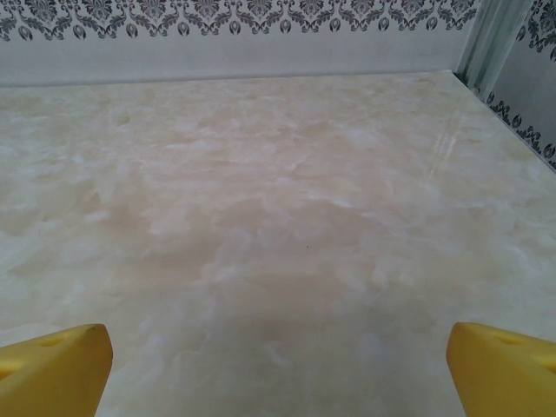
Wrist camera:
[request] Taking 6.1 inches as the threshold, is point (394, 87) beyond it from the camera? (yes/no)
[reply] Yes
[request] Camera-wise, point (99, 278) or point (210, 69), which is closer?
[reply] point (99, 278)
[request] How much farther away does point (218, 49) sit than point (328, 162) in inches? Roughly is fine.
[reply] 5
[request] Point (393, 29) is how far from the camera in inches? Roughly is fine.
[reply] 16
